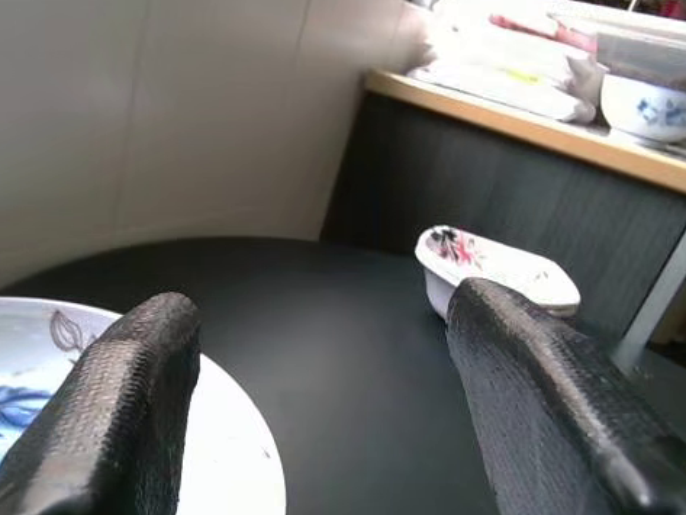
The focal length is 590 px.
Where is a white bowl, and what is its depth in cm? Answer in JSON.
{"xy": [643, 110], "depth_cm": 63.0}
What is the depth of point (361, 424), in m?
0.341
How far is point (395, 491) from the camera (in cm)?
29.5
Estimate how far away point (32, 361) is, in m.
0.282
